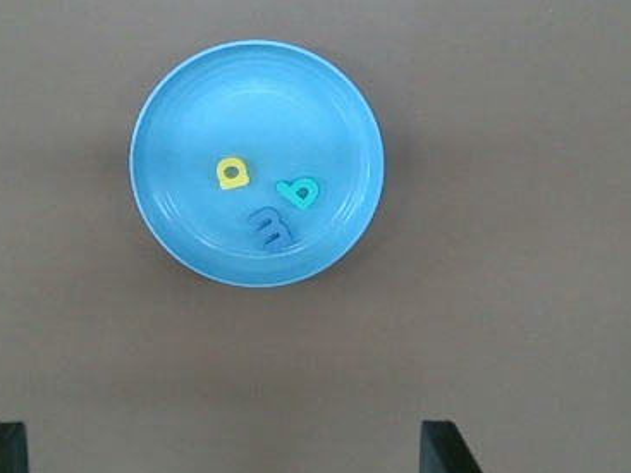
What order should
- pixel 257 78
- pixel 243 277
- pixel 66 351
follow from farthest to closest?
1. pixel 66 351
2. pixel 243 277
3. pixel 257 78

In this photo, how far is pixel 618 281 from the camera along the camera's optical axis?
591mm

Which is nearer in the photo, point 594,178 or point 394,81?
point 394,81

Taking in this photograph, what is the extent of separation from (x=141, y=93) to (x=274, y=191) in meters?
0.132

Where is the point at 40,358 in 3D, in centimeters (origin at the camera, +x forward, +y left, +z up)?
(58.3, 24.4, -10.8)

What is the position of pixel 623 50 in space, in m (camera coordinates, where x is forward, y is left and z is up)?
(0.526, -0.240, 0.146)

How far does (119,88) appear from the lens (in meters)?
0.510

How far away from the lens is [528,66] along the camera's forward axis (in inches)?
20.70

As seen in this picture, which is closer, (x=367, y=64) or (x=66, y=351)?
(x=367, y=64)

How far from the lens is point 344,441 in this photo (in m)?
0.627

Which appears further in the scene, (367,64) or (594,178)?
(594,178)

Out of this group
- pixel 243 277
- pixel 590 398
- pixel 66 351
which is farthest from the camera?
pixel 590 398

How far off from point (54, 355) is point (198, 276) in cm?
15.0

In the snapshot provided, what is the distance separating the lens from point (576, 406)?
0.629 meters

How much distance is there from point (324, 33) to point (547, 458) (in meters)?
0.437

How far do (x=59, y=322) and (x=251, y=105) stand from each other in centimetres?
25.4

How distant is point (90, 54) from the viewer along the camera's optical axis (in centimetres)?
50.0

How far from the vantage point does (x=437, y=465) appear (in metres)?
0.140

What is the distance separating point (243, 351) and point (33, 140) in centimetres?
25.2

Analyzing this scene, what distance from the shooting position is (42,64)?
50.0 centimetres

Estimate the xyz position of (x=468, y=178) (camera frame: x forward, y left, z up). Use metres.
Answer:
(0.553, -0.124, 0.049)

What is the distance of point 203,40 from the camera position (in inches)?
19.80

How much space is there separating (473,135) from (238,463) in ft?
1.192
